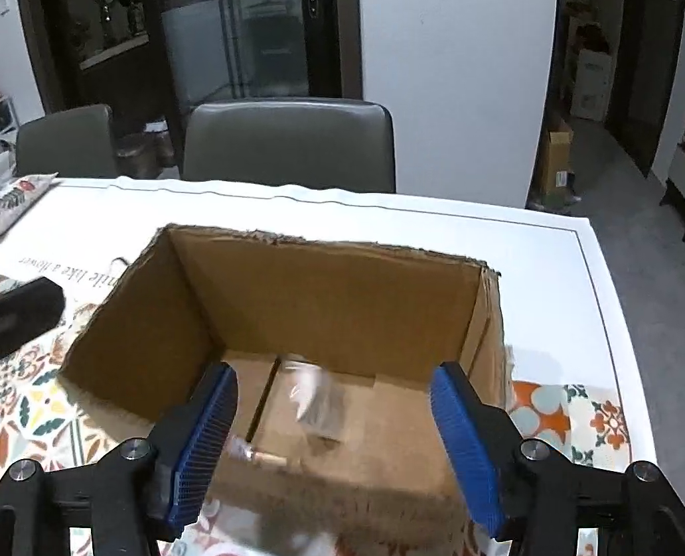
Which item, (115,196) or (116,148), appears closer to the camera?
(115,196)

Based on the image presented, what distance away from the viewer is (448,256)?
0.24 metres

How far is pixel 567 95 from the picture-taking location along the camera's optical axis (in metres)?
2.79

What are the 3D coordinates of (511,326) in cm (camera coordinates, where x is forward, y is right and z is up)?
(39.4, 17.3, -5.1)

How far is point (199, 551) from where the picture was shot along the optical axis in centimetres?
24.3

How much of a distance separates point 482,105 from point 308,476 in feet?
4.16

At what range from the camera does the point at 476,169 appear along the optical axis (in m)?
1.31

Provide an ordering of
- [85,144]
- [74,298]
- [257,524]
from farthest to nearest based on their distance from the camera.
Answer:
[85,144] > [74,298] > [257,524]

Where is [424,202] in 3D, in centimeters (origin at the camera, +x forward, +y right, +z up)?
(57.0, 11.7, 10.8)

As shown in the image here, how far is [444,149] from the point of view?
1293 mm

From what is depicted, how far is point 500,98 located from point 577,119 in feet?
7.47

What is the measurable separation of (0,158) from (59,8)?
1.44 metres

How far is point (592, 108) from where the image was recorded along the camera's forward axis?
2.69m

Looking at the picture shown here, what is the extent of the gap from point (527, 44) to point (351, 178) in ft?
2.77

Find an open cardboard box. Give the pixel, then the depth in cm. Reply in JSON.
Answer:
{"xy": [328, 293], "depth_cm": 28.7}

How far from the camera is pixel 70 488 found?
6.2 cm

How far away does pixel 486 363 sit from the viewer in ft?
0.71

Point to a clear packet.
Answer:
(320, 399)

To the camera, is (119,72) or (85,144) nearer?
(85,144)
